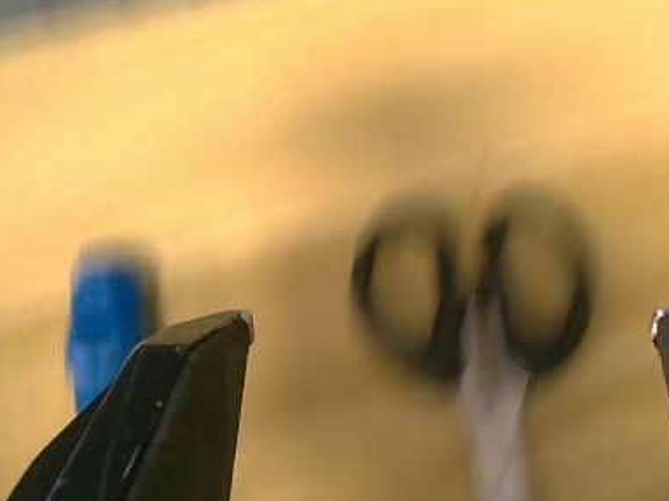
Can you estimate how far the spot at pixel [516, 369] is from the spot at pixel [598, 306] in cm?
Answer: 3.1
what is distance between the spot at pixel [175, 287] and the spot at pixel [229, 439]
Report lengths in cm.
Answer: 11.4
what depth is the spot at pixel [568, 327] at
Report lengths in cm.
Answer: 18.2
